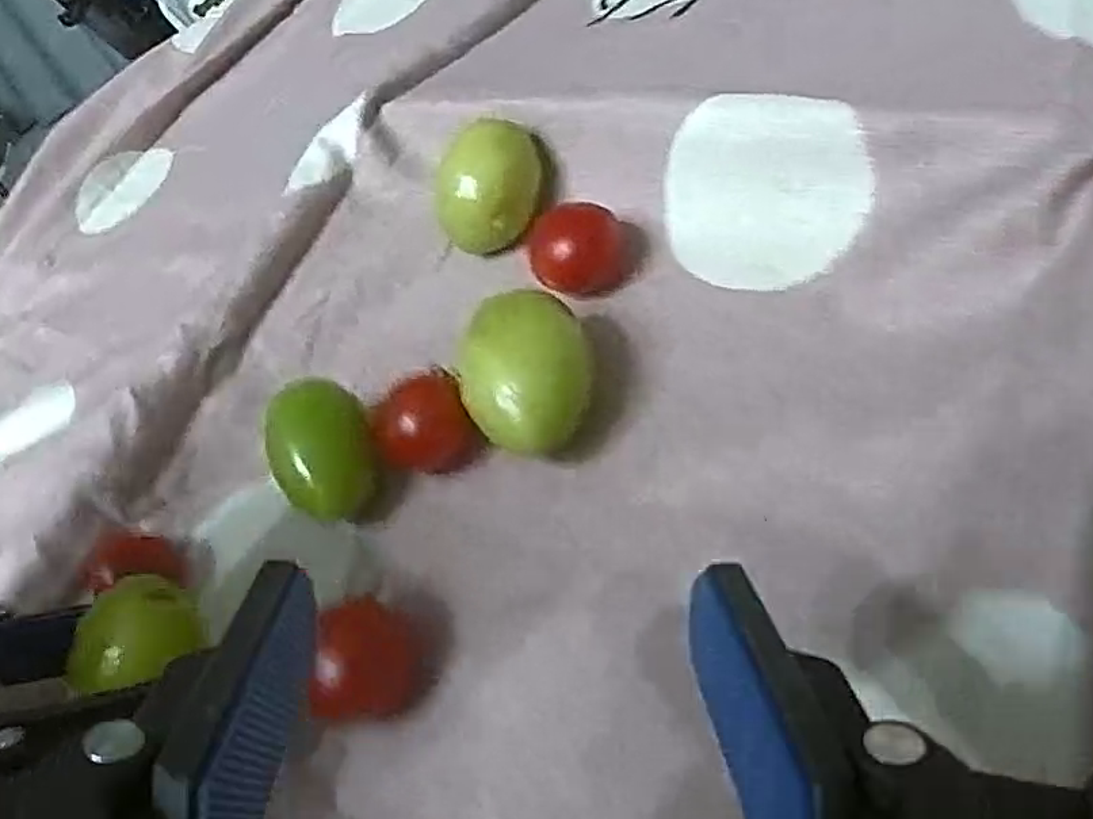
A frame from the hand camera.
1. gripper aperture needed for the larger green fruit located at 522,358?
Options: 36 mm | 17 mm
36 mm
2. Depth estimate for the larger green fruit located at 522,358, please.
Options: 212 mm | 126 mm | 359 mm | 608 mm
212 mm
